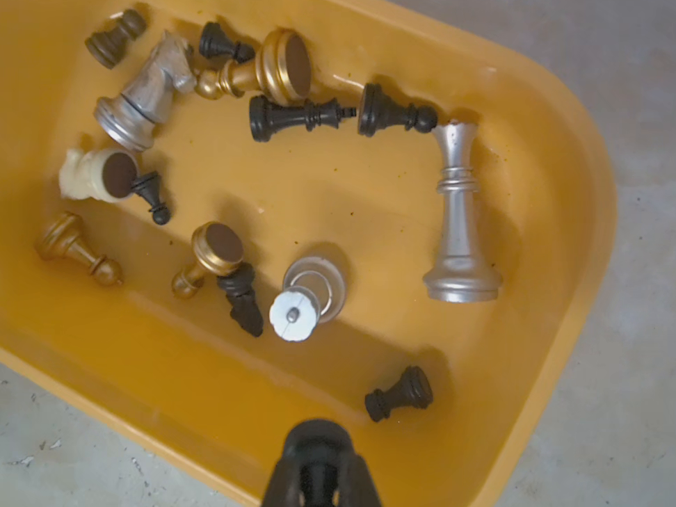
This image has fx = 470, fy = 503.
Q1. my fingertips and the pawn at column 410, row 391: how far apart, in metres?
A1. 0.116 metres

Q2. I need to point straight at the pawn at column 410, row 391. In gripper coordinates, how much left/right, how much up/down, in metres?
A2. 0.037 metres right / 0.073 metres down

